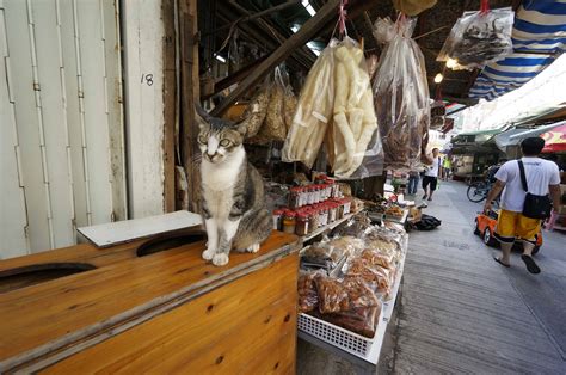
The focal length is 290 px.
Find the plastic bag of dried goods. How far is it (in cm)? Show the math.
Location: (401, 96)
Edges: (399, 18), (404, 168)
Apparent span = sqrt((404 - 399)^2 + (168 - 18)^2) = 150 px
True span: about 68.1 cm
Depth = focal length * true span / apparent span = 290 * 68.1 / 150 = 131.7 cm
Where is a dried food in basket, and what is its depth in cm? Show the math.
Location: (343, 294)
Edges: (318, 291), (376, 297)
Apparent span = sqrt((376 - 318)^2 + (297 - 291)^2) = 58 px
True span: about 28.4 cm
Depth = focal length * true span / apparent span = 290 * 28.4 / 58 = 142.0 cm
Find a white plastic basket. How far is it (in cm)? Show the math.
Location: (337, 334)
Edges: (297, 321), (370, 348)
Apparent span = sqrt((370 - 297)^2 + (348 - 321)^2) = 78 px
True span: about 34.3 cm
Depth = focal length * true span / apparent span = 290 * 34.3 / 78 = 127.5 cm
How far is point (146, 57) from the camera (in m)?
1.369
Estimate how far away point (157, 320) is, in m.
0.731
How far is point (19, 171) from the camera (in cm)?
111.1
